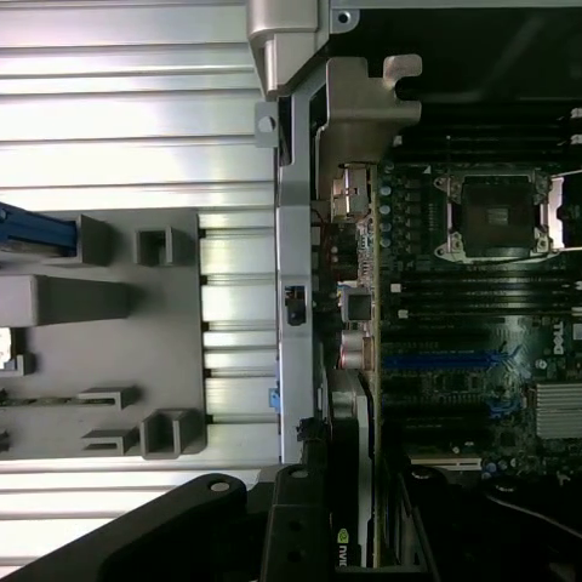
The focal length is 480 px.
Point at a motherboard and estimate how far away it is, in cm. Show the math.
Location: (521, 281)
Opposite edges: (512, 158), (531, 474)
Size in the image = √((531 - 512)² + (474 - 158)²) = 317 px
Real size ≈ 25.8 cm
Depth = focal length · real size / size in the image = 480 · 25.8 / 317 = 39.1 cm
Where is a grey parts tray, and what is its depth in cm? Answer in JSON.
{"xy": [74, 354], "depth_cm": 40.1}
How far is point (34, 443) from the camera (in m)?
0.400
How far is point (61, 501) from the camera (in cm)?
40.9
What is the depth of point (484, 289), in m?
0.385
